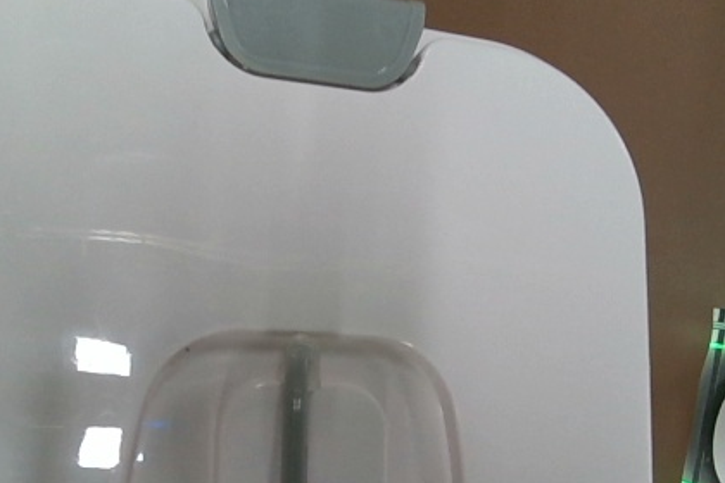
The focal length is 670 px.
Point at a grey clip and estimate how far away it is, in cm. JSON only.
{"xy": [296, 30], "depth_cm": 17.5}
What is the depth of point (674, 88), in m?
0.547
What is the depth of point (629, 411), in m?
0.190
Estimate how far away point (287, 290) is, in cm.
19.1
